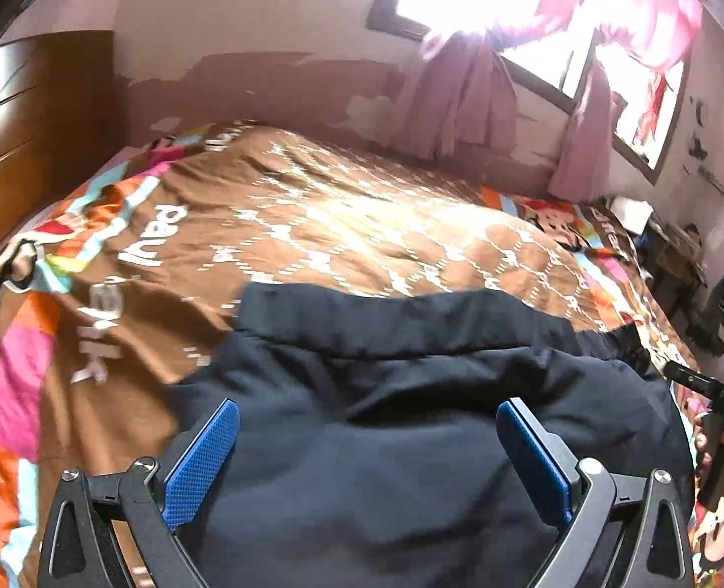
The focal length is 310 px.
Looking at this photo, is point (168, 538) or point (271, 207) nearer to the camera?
point (168, 538)

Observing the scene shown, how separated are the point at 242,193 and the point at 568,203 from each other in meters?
1.255

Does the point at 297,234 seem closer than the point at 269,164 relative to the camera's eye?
Yes

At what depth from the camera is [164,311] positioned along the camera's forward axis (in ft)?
0.828

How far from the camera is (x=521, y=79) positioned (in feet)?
2.682

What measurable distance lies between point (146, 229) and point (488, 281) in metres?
0.547

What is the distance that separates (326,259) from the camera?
0.349 metres

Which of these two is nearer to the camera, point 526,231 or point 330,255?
point 330,255

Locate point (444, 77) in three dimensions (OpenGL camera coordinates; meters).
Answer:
(0.257, 0.687, -0.758)

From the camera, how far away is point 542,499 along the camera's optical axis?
0.064 m

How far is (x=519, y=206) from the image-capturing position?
0.914m

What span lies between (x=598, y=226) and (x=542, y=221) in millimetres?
343

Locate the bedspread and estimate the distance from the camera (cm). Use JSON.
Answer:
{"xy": [362, 224], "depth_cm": 43.4}

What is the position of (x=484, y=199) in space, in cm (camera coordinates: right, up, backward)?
(37.1, 29.2, -84.4)

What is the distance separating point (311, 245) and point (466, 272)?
22.9cm

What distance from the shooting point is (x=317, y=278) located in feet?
1.057

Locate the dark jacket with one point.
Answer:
(388, 448)

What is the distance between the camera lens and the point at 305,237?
37.1cm

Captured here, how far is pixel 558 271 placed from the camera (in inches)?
18.10
